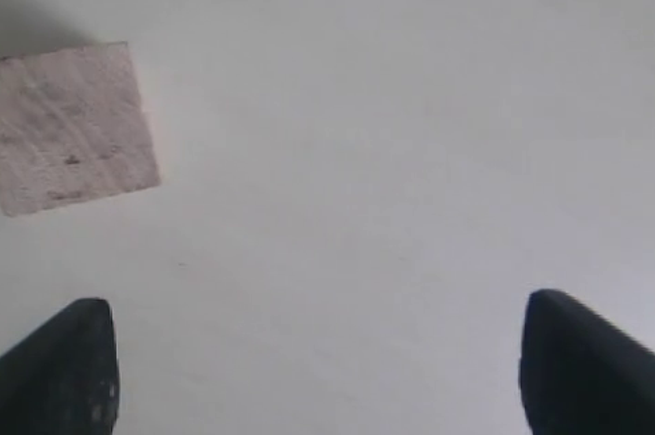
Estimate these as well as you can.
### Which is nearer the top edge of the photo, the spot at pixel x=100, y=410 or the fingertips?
The fingertips.

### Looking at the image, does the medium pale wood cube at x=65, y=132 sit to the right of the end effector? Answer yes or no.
No.

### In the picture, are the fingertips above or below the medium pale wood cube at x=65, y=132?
Below.

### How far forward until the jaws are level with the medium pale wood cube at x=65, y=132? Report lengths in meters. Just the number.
0.104

